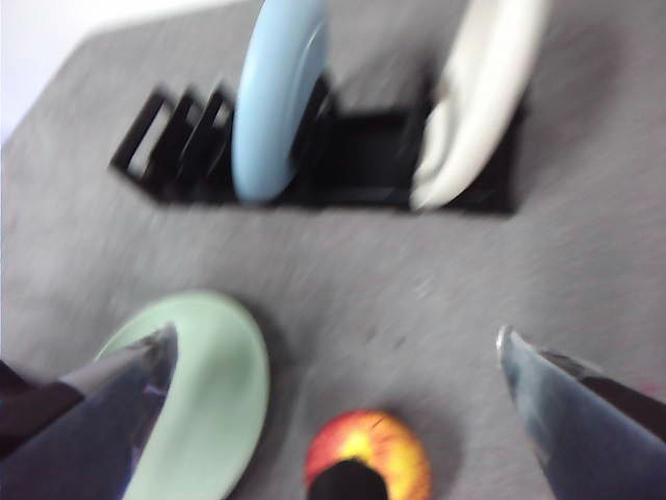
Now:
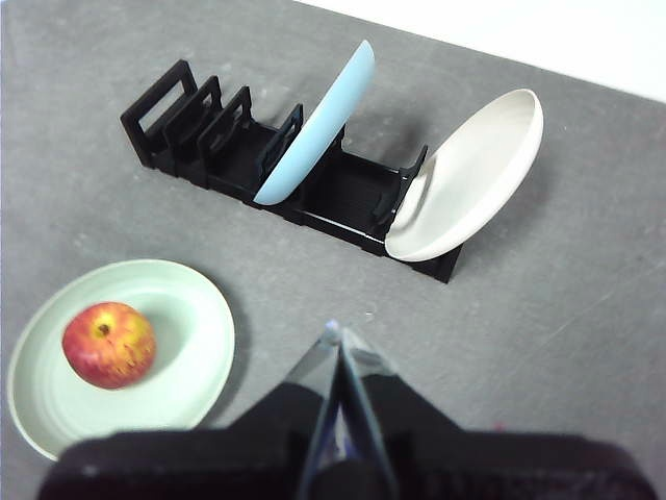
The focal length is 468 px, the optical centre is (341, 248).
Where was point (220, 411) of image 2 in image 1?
[273, 452]
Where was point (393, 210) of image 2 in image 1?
[414, 153]
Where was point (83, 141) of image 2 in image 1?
[104, 205]
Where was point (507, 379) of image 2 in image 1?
[634, 317]
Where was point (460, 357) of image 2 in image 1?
[556, 307]
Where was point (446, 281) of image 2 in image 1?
[513, 215]
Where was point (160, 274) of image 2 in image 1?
[184, 313]
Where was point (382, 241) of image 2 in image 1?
[413, 194]
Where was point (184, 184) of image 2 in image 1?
[197, 212]
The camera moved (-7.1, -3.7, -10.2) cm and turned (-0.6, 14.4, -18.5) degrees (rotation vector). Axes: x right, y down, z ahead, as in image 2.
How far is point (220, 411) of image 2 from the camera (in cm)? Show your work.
In image 1: (273, 452)
Lens distortion: small
Without the rotation = (273, 452) rotated by (0.6, -14.4, 18.5) degrees = (80, 410)
Parallax in x = 80 - 220 = -140 px
Pixels from centre = 80 - 341 = -261 px
Depth = (focal length · move right - pixels from centre · move ahead) / parallax = (468 · (-7.1) - (-261) · (-10.2)) / (-140) = (-3322.8 - 2662.2) / (-140) = -5985 / (-140) = 42.8 cm
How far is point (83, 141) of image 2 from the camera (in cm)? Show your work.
In image 1: (104, 205)
Lens distortion: small
Without the rotation = (104, 205) rotated by (0.6, -14.4, 18.5) degrees = (-34, 85)
Parallax in x = -34 - 83 = -117 px
Pixels from centre = -34 - 341 = -375 px
Depth = (focal length · move right - pixels from centre · move ahead) / parallax = (468 · (-7.1) - (-375) · (-10.2)) / (-117) = (-3322.8 - 3825) / (-117) = -7147.8 / (-117) = 61.1 cm
